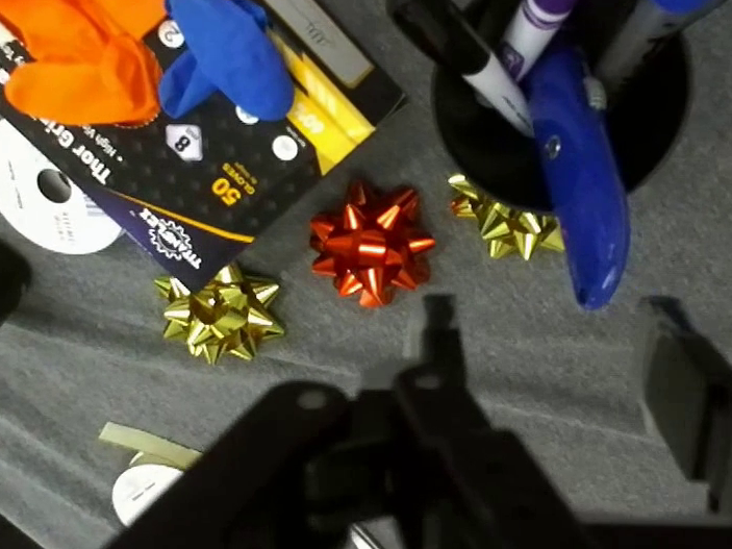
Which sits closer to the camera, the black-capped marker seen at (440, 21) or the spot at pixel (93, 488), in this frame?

black-capped marker seen at (440, 21)

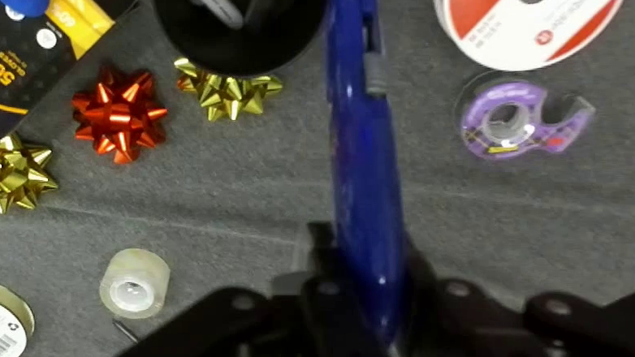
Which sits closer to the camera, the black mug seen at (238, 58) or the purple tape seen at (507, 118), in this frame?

black mug

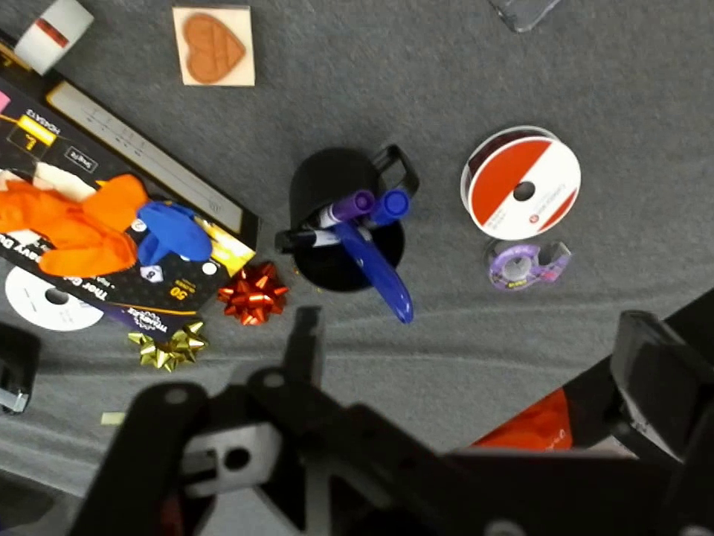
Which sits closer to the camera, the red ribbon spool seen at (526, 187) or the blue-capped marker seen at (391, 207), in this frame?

blue-capped marker

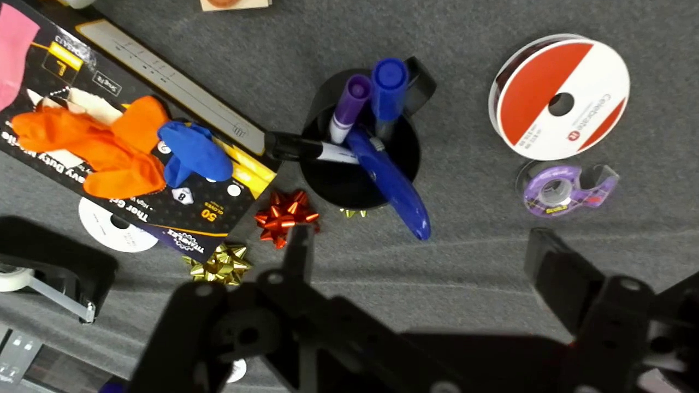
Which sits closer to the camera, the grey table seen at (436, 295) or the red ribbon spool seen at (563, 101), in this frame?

red ribbon spool

